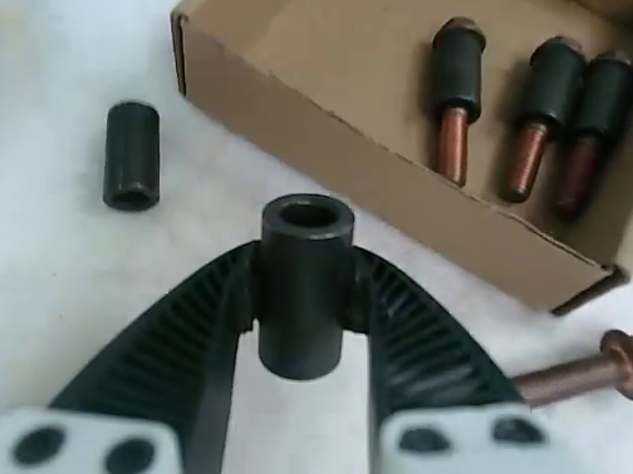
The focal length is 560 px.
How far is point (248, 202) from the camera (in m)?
0.200
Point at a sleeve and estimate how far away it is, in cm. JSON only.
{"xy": [307, 305], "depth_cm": 11.7}
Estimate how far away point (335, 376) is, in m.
0.173
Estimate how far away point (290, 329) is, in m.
0.120
